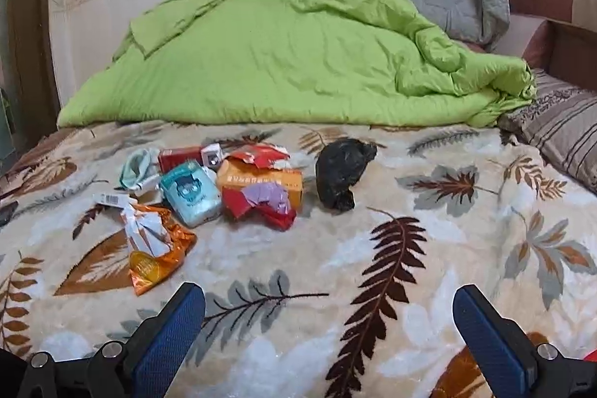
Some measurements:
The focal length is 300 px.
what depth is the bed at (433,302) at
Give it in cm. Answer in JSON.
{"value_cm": 22.8}
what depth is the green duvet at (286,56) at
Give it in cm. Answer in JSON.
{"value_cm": 65.3}
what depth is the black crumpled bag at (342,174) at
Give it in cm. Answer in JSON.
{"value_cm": 31.8}
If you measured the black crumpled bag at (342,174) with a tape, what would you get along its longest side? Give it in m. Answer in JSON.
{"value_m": 0.086}
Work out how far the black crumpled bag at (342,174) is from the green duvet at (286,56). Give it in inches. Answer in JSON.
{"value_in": 18.6}
